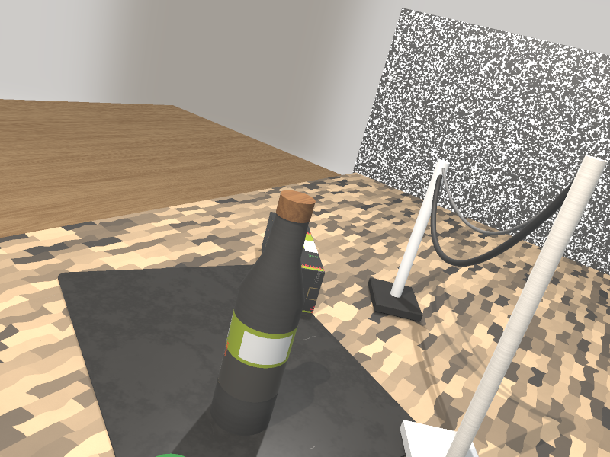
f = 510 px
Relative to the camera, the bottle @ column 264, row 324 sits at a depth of 43.6 cm.
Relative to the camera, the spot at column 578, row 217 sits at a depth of 39.1 cm.
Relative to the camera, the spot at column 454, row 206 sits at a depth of 64.7 cm.
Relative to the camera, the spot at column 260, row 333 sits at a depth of 43.9 cm.
